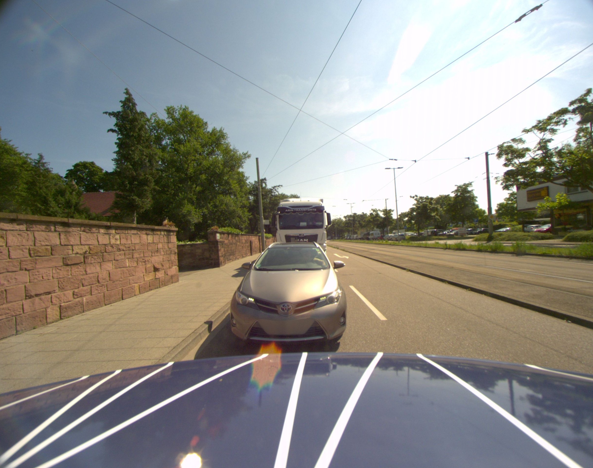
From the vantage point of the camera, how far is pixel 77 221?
64.6 ft

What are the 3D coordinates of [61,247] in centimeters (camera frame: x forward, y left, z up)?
(450, 454, -26)

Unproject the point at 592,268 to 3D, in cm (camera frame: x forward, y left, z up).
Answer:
(756, -1068, -125)

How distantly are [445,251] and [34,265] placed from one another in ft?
65.6

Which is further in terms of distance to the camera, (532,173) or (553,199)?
(553,199)

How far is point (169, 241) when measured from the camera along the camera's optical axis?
311 inches

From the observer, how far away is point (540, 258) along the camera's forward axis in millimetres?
10092

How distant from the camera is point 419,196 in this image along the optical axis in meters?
45.1

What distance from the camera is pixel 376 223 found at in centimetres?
6313

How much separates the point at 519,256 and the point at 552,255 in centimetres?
130

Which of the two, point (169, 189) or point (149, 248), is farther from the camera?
point (169, 189)

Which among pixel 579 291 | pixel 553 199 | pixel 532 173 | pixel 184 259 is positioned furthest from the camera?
pixel 553 199

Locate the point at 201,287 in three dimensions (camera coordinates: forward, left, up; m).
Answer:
(7.81, 3.28, -1.88)

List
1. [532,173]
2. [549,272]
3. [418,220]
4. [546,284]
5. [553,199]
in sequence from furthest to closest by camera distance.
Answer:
[418,220] → [553,199] → [532,173] → [549,272] → [546,284]

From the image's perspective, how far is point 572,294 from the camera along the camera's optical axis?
4.95m

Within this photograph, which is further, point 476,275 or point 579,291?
point 476,275

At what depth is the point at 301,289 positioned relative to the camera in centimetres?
323

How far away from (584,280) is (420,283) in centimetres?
428

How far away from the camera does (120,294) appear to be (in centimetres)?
572

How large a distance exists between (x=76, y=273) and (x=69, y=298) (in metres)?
0.49

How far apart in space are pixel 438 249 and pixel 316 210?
529 inches

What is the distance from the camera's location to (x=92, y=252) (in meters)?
5.09

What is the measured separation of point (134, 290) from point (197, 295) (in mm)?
1564
